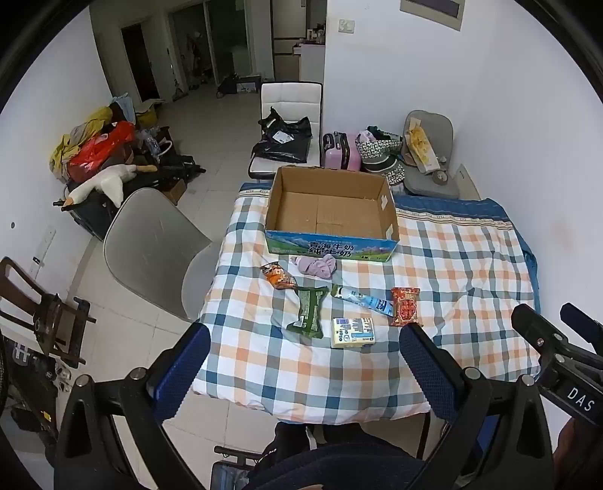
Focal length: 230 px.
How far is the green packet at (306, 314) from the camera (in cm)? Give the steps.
True size ~ 11.0 cm
Endpoints: (304, 335), (310, 287)
Size in the image = sqrt((310 - 304)**2 + (335 - 287)**2) = 48 px
Depth = focal length * true size / size in the image = 230 * 11.0 / 48 = 52.7 cm
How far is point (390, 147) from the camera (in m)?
1.236
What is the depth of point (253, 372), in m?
0.455
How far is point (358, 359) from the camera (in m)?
0.471
